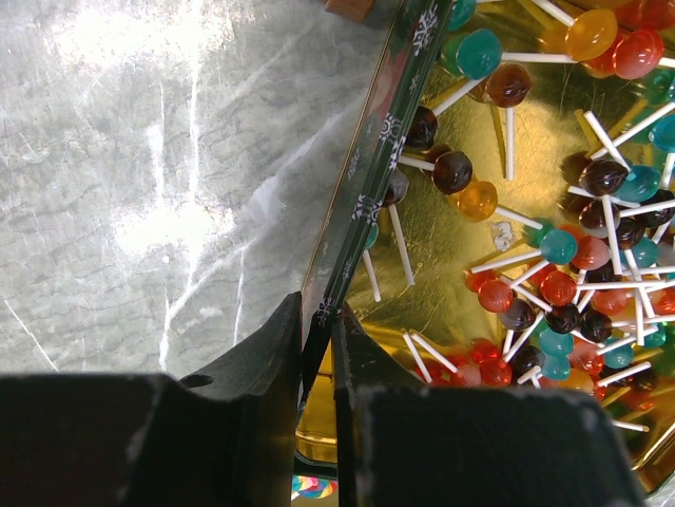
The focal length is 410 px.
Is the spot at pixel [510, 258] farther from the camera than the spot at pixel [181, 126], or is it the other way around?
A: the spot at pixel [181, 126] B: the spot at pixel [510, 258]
B
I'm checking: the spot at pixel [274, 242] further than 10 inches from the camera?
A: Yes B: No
B
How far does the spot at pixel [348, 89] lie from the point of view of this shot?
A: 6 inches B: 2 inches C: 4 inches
A
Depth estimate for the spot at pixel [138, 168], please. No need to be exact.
6 inches
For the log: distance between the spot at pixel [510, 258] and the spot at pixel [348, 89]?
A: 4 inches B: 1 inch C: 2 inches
A
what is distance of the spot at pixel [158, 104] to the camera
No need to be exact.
5 inches
